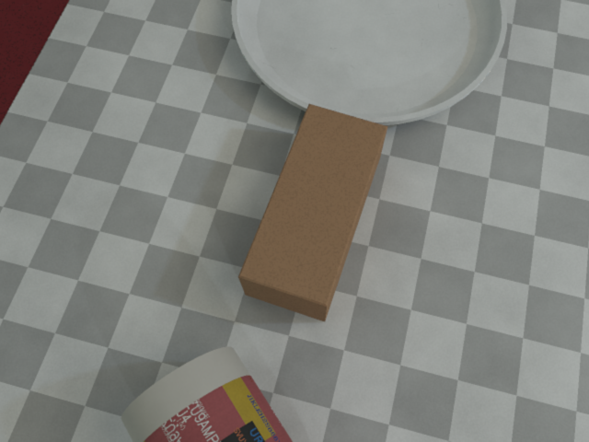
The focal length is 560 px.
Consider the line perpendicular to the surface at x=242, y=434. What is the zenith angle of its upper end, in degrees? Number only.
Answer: 29
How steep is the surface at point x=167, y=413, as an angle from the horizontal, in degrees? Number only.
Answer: 14
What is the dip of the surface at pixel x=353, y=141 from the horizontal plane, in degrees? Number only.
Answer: 0
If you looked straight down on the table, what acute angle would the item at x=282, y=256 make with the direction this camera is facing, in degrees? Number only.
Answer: 23
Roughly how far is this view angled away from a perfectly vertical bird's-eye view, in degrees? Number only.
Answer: 23
